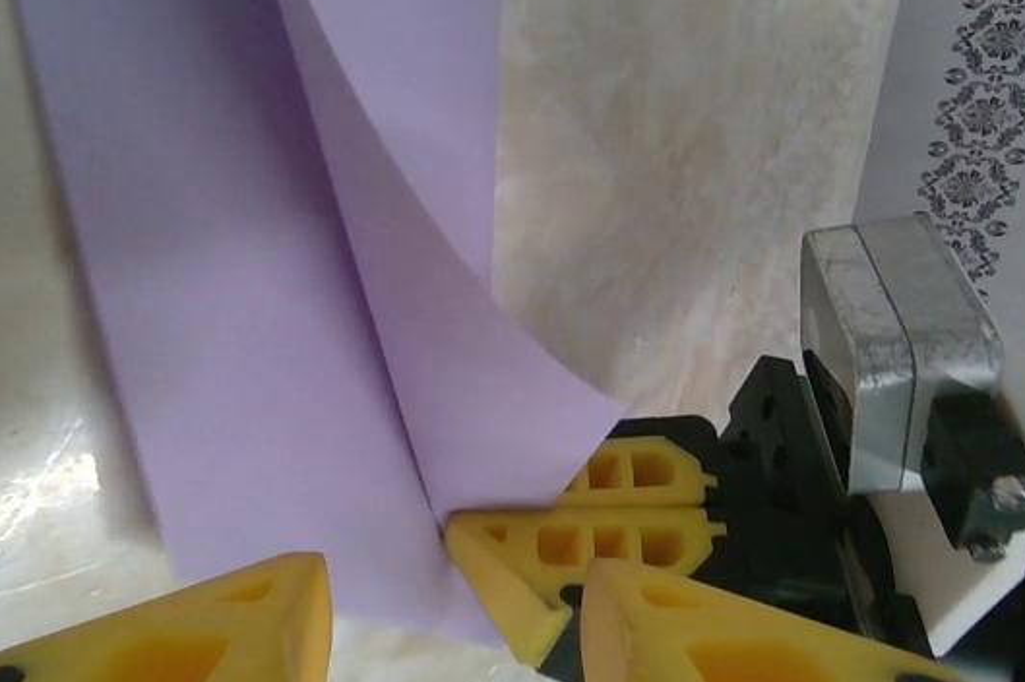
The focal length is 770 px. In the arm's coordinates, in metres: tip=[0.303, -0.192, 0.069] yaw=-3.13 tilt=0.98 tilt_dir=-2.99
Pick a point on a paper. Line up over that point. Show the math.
Paper: pixel (266, 59)
Where the gripper would land: (174, 461)
Gap right in the image ~ 0.024 m
Gap up in the image ~ 0.062 m
Image right, in the arm's axes = (cos(yaw), sin(yaw)) = (cos(-3.13), sin(-3.13)) = (-1.000, -0.012)
Image up, in the arm's axes = (-sin(yaw), cos(yaw)) = (0.012, -1.000)
Move = gap right * image right + gap up * image up = 0.024 * (-1.000, -0.012) + 0.062 * (0.012, -1.000) = (-0.023, -0.062) m
Goal = tip + move = (0.303, -0.192) + (-0.023, -0.062) = (0.280, -0.254) m
Distance to move = sqrt((-0.023)**2 + (-0.062)**2) = 0.066 m
Already lined up (within 0.02 m)? 0.066 >= 0.02, so no
